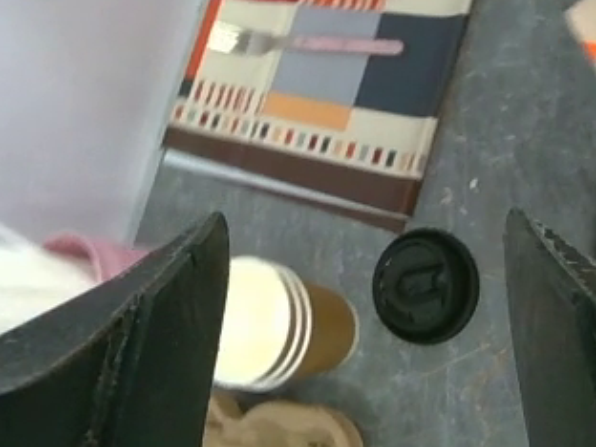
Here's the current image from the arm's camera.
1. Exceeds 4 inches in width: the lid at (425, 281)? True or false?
false
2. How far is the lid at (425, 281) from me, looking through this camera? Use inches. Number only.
22.6
